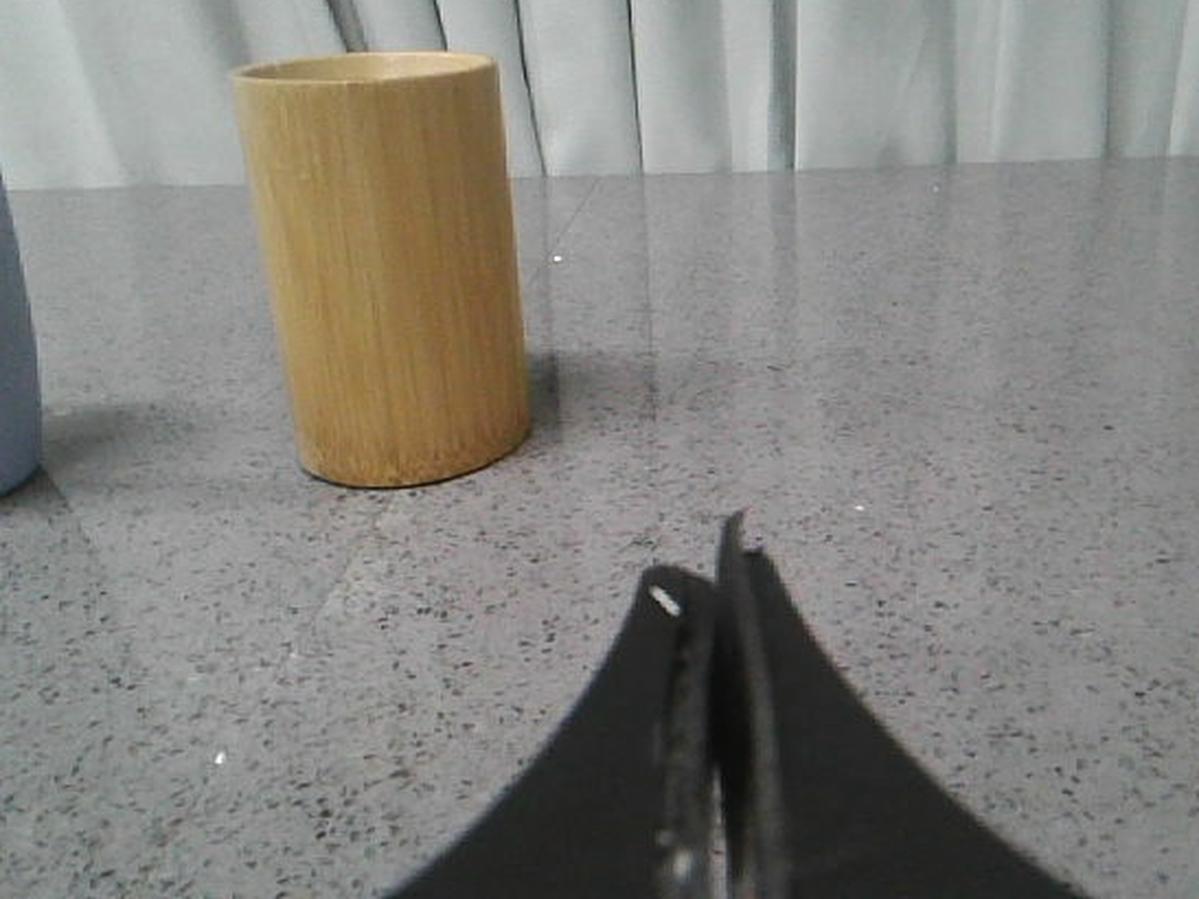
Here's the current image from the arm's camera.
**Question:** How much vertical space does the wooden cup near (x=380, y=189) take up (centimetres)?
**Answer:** 12.9

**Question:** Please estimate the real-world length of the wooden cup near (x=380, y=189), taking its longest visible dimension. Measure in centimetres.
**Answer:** 14.7

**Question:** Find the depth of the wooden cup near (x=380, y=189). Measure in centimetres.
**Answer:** 31.3

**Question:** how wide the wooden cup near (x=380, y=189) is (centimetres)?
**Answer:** 7.5

